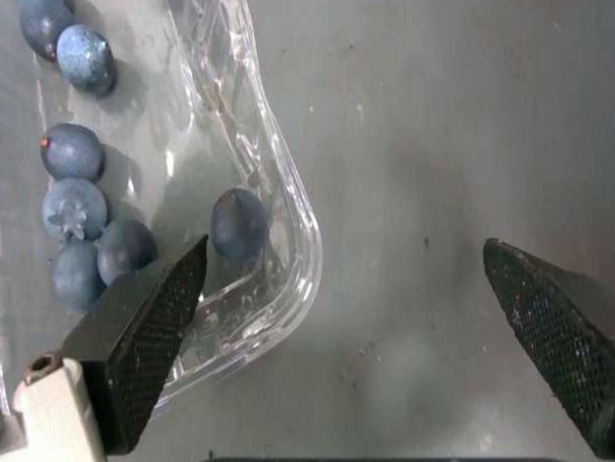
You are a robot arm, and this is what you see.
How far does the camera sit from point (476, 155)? About 5.5 inches.
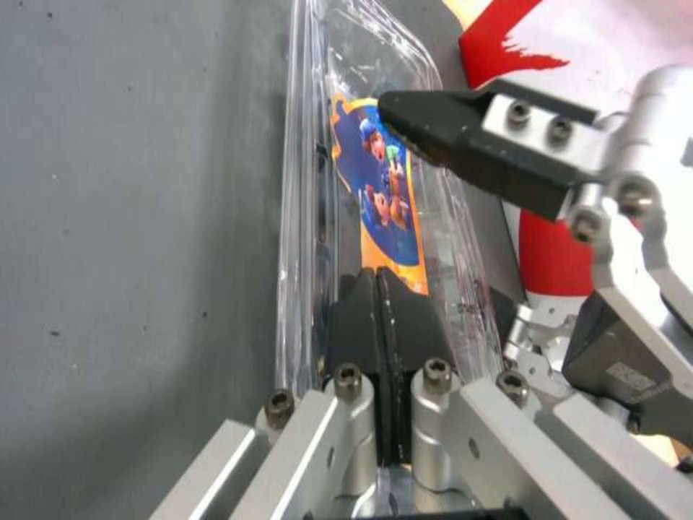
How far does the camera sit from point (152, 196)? About 4.6 inches.
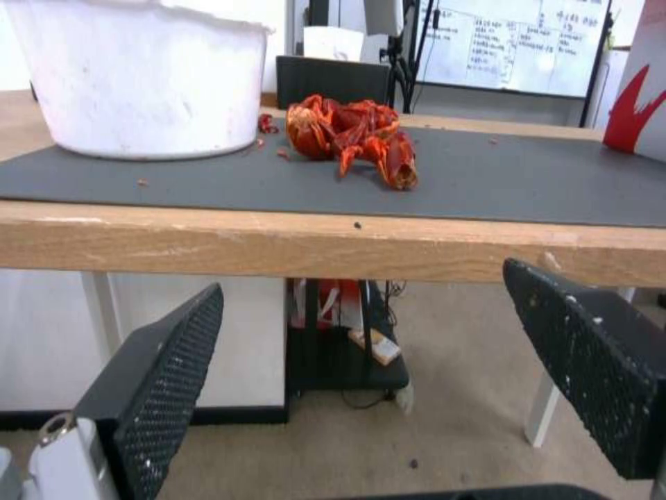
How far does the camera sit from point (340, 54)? About 28.1 inches.
